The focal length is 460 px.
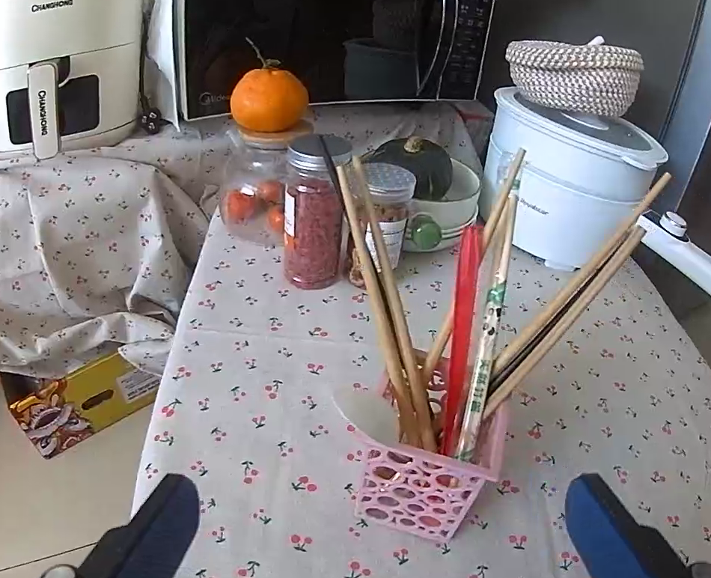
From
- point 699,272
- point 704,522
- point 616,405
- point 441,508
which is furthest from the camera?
point 699,272

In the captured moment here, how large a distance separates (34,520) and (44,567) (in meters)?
0.08

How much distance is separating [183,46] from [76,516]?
0.65 metres

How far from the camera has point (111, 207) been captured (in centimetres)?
51.7

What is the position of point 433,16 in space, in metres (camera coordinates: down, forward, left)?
(-0.392, 0.566, -0.103)

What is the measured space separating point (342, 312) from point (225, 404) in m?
0.15

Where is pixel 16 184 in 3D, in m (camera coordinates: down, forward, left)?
(-0.148, 0.457, 0.428)

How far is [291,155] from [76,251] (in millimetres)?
346

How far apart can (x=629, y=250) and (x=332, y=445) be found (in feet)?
0.80

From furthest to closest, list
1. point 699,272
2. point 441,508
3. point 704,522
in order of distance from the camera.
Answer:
point 699,272 > point 704,522 > point 441,508

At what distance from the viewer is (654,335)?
0.47 metres

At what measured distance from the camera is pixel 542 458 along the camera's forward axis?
1.080 ft

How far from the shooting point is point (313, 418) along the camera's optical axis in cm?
34.7

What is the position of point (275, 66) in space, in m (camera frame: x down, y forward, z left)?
(-0.244, 0.456, 0.088)

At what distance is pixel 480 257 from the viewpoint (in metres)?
0.24

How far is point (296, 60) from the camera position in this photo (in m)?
0.54

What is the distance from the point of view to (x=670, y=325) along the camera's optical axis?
0.48 metres

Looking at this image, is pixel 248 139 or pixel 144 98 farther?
pixel 144 98

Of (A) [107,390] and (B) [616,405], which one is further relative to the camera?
(A) [107,390]

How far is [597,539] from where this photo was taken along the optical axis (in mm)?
83

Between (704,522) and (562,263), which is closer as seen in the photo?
(704,522)

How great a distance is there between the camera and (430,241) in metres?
0.46

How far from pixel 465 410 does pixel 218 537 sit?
0.594 ft
